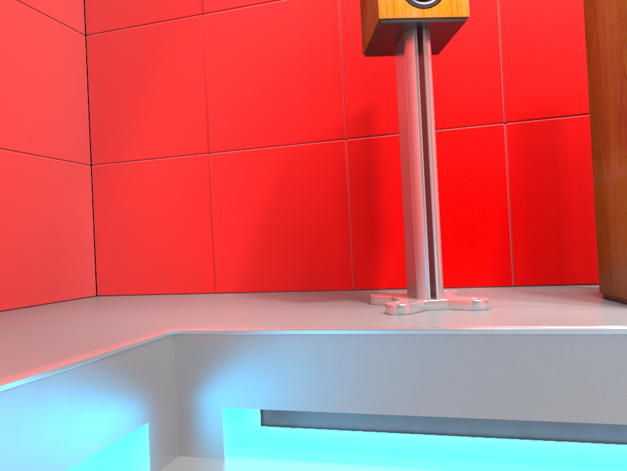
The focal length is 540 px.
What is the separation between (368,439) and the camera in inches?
44.4

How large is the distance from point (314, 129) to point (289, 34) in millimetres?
343

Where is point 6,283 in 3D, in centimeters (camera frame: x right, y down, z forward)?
(-95, 15, 168)

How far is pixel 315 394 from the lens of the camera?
1.01 m

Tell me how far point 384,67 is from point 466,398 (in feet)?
3.84

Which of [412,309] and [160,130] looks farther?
[160,130]

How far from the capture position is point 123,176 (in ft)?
6.69

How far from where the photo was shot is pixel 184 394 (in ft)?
3.55

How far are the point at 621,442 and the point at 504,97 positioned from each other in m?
1.03

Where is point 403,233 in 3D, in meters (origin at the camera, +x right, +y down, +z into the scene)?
(0.29, 0.00, 1.75)

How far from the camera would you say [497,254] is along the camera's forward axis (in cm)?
167

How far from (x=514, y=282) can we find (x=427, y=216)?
0.56 meters

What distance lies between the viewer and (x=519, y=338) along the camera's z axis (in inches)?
35.8

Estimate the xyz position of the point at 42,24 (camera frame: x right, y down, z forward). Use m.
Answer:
(-0.94, -0.73, 1.88)

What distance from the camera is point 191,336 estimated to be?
1079 mm

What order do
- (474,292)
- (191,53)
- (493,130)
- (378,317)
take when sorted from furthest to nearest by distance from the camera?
(191,53) → (493,130) → (474,292) → (378,317)

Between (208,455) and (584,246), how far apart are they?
1205mm

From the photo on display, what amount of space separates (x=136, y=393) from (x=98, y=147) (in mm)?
1363

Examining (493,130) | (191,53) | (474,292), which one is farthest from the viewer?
(191,53)

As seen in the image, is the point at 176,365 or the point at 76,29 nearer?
the point at 176,365

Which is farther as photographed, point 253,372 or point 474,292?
point 474,292

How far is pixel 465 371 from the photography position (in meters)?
0.93

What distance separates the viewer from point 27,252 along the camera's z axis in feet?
5.78
